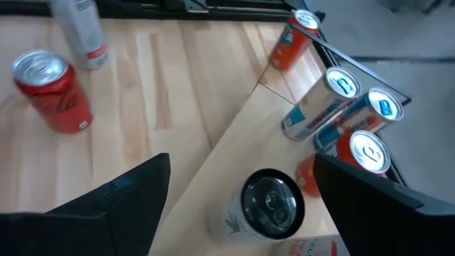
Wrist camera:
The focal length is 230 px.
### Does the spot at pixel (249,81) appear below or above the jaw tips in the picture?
above

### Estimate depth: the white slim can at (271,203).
about 18.1 centimetres

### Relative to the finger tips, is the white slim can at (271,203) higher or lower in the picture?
lower

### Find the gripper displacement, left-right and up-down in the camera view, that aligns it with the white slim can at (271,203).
2.5 centimetres right / 6.4 centimetres down

